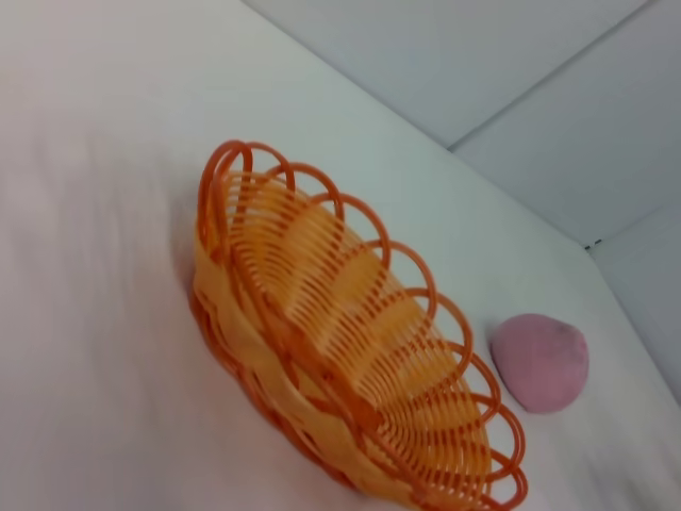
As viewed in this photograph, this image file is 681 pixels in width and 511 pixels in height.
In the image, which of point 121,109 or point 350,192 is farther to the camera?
point 350,192

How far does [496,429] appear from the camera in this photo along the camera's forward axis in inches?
14.48

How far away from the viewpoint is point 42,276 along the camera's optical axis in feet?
0.625

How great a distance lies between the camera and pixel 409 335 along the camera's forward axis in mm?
288

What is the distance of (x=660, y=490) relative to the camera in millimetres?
544

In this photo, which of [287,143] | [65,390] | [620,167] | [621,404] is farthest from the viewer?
[620,167]

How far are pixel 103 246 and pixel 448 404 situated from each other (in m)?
0.160

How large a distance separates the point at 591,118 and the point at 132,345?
55.9cm

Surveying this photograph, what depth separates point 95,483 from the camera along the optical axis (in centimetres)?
16.8

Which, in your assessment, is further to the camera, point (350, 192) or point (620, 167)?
point (620, 167)

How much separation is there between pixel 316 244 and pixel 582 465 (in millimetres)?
278

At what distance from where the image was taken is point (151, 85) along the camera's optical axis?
293mm

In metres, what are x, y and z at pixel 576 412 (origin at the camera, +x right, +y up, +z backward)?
(0.182, -0.115, -0.490)

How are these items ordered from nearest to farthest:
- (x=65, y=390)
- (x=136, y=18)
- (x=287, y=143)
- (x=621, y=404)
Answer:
1. (x=65, y=390)
2. (x=136, y=18)
3. (x=287, y=143)
4. (x=621, y=404)

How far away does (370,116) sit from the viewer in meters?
0.507

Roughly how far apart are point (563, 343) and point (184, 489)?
10.99 inches

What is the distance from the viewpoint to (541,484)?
37.2 centimetres

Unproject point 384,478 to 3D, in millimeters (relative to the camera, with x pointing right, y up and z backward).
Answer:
(18, -76, -225)

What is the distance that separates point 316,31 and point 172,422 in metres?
0.350

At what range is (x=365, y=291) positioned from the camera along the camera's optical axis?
0.286 meters

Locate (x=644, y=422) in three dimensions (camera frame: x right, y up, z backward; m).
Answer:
(0.298, -0.157, -0.627)

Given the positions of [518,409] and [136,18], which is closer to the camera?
[136,18]

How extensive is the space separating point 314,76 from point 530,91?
0.225m
